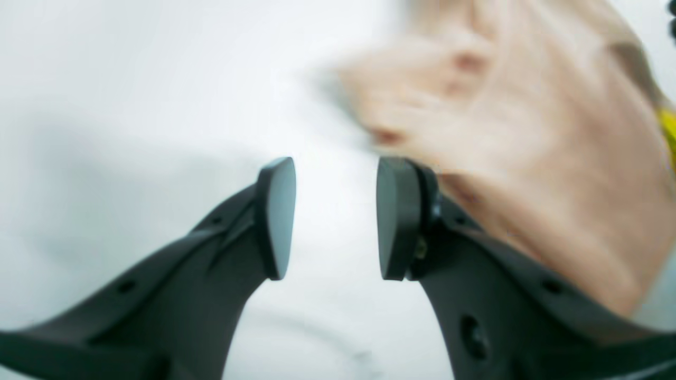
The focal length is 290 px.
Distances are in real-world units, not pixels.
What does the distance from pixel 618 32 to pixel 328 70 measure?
212 mm

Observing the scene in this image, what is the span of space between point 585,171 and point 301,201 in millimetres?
221

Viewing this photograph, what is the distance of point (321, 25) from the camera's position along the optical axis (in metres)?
0.218

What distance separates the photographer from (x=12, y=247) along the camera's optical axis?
245mm

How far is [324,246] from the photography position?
225 mm

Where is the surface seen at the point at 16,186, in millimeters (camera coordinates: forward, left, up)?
(243, 285, 6)

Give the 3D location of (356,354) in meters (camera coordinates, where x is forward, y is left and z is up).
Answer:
(0.223, -0.010, -0.126)

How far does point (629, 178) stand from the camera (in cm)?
21.5

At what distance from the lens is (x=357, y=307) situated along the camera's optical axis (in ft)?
0.731

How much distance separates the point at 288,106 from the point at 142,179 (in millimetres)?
134

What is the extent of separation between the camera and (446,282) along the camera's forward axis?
0.274ft

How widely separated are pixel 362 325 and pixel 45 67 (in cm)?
34.0

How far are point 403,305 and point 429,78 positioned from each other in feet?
0.571

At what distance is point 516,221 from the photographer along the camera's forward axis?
21.5 cm

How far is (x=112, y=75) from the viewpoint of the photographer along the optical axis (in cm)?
23.3

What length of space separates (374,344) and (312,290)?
0.063 meters

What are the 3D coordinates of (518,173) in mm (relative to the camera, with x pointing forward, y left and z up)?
(218, -134, 15)

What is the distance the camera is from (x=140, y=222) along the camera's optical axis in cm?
23.5
